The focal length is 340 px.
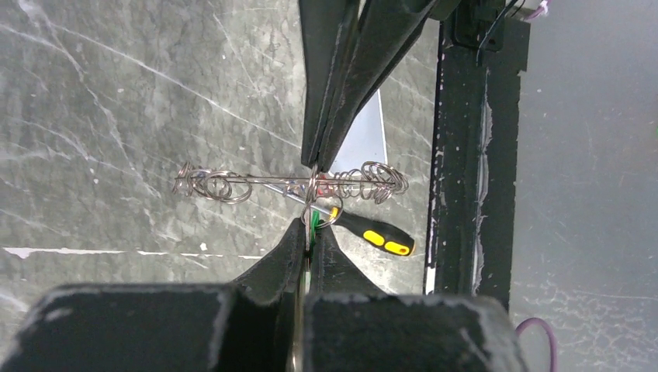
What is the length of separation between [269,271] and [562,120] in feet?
1.66

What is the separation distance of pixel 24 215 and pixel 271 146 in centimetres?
24.3

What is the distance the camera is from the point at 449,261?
41.1 cm

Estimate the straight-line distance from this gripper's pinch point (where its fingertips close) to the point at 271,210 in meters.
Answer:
0.22

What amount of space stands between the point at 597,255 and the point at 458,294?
221 millimetres

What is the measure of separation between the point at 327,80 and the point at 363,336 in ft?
0.31

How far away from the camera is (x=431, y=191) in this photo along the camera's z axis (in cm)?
40.8

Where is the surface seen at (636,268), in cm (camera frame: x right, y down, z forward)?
(44.2, 11.5, 47.5)

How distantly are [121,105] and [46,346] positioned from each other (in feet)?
1.20

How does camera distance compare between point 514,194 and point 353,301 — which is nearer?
point 353,301

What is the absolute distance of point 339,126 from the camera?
0.12 m

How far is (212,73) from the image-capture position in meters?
0.35

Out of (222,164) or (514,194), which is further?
(514,194)

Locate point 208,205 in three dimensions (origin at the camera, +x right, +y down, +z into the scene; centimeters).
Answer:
(-12.6, 1.9, 35.1)

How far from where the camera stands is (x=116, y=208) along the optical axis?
0.33 metres

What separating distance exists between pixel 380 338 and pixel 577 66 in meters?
0.57

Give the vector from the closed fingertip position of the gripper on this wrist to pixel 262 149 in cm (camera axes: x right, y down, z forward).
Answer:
(-6.5, -5.9, 21.4)

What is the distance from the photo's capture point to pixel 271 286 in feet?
0.26

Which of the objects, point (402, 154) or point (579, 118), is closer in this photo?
point (402, 154)

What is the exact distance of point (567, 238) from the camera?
44.8 centimetres

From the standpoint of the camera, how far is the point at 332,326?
0.105ft

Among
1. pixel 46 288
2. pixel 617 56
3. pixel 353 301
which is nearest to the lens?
pixel 353 301

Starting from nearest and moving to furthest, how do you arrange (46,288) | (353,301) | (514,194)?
(353,301)
(46,288)
(514,194)

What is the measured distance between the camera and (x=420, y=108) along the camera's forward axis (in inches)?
15.96

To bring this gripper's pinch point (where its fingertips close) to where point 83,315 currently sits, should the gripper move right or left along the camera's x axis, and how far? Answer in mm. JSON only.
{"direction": "left", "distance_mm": 18}

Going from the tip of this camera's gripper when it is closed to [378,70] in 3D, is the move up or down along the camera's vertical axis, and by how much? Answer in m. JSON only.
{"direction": "up", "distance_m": 0.055}

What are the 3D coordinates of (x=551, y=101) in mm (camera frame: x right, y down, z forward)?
(300, -117, 445)
